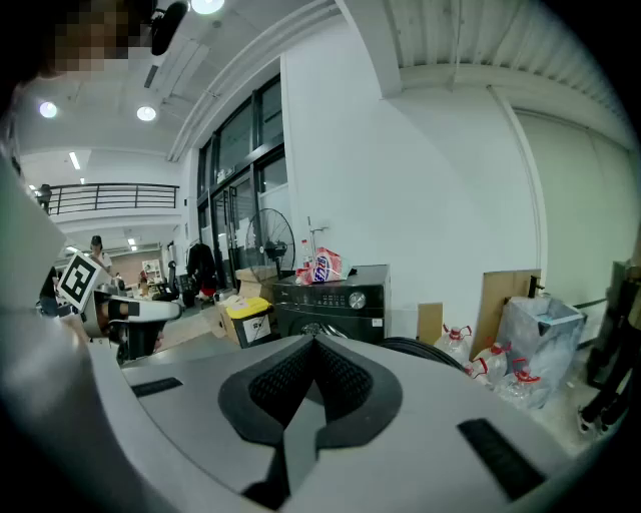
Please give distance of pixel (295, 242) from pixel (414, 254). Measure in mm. 1138 mm.
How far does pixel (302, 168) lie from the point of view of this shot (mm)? 1463 mm.
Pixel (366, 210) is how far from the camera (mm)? 1225 mm.
